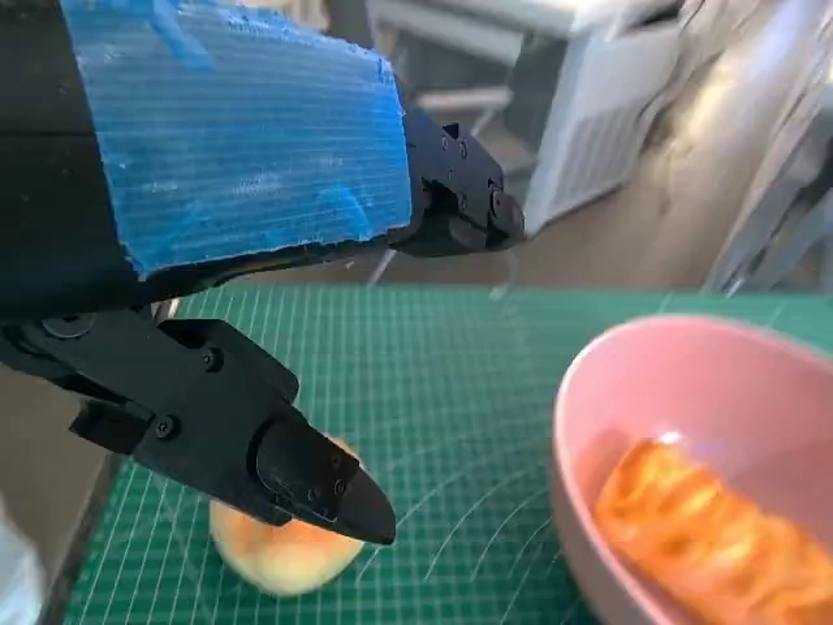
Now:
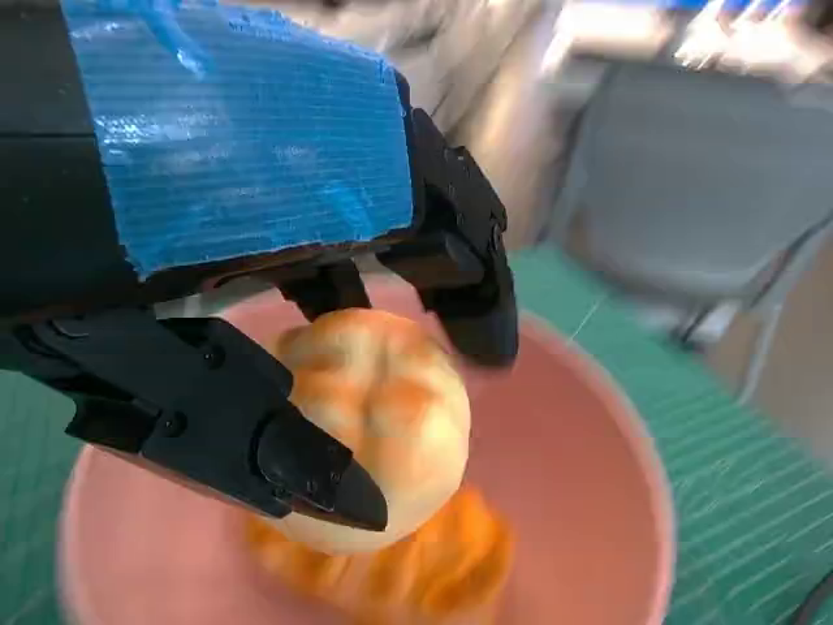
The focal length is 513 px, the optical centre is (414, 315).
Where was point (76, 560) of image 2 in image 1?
[574, 512]
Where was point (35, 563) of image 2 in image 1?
[412, 474]
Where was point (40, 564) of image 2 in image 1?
[416, 477]
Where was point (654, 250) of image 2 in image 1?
out of view
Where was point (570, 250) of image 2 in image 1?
[791, 280]
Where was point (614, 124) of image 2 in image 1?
out of view
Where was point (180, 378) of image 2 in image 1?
on the gripper
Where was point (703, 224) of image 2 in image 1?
out of view
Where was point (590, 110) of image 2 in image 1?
out of view
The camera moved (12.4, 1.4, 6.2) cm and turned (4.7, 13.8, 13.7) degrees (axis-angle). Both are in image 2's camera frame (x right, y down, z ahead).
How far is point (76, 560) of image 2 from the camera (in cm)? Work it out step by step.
Same point in image 1: (574, 512)
Lens distortion: small
With the camera's turn undone = (574, 512) rotated by (-4.7, -13.8, -13.7) degrees = (495, 521)
Parallax in x = 495 - 76 = 419 px
Pixels from centre = 495 - 414 = 81 px
Depth = (focal length * move right - pixels from centre * move ahead) / parallax = (513 * 12.4 - 81 * 6.2) / 419 = (6361.2 - 502.2) / 419 = 5859 / 419 = 14.0 cm
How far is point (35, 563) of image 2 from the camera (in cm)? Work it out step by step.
Same point in image 1: (412, 474)
Lens distortion: small
With the camera's turn undone = (412, 474) rotated by (-4.7, -13.8, -13.7) degrees = (331, 536)
Parallax in x = 331 - 35 = 296 px
Pixels from centre = 331 - 414 = -83 px
Depth = (focal length * move right - pixels from centre * move ahead) / parallax = (513 * 12.4 - (-83) * 6.2) / 296 = (6361.2 - (-514.6)) / 296 = 6875.8 / 296 = 23.2 cm
